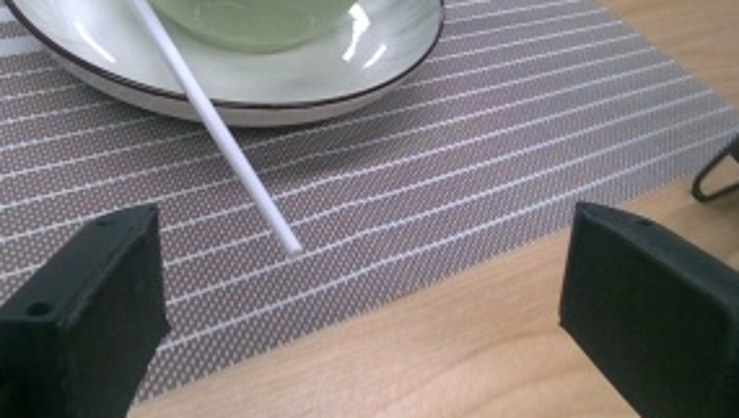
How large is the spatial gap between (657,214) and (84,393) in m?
0.232

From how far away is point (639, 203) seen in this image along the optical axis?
0.242 m

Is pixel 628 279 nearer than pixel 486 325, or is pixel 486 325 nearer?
pixel 628 279

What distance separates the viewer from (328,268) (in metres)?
0.181

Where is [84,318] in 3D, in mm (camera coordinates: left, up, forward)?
(34, -13, 64)

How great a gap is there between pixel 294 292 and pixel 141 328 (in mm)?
90

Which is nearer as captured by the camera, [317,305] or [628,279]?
[628,279]

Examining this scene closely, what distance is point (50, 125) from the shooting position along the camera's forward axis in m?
0.187

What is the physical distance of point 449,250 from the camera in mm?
200

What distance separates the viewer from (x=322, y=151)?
214 millimetres

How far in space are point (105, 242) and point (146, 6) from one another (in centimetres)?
13.1

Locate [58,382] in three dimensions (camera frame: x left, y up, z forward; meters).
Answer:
(0.036, -0.020, 0.061)

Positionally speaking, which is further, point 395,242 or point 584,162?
point 584,162

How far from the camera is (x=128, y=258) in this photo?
7.8 centimetres

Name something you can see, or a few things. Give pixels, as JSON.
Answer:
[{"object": "saucer", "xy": [66, 37]}]

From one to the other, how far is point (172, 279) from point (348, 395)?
62 mm

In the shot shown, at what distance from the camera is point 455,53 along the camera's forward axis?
27.9 cm

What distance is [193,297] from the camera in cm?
16.2
